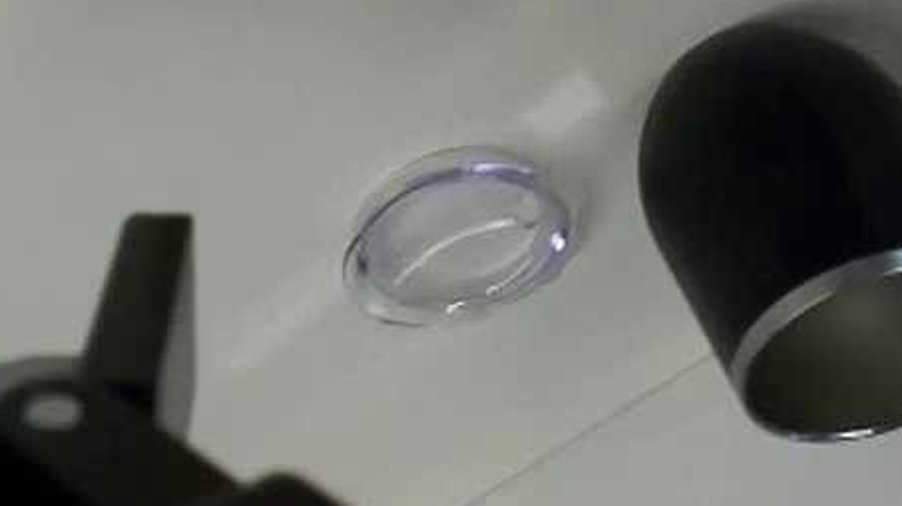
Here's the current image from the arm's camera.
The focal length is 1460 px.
Prompt: Which sits closer to the frame's left border: the black cup or the lid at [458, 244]?
Response: the lid

Prompt: The gripper is over the black cup and must go to the lid. Which way across the image should it move, left or right?
Response: left

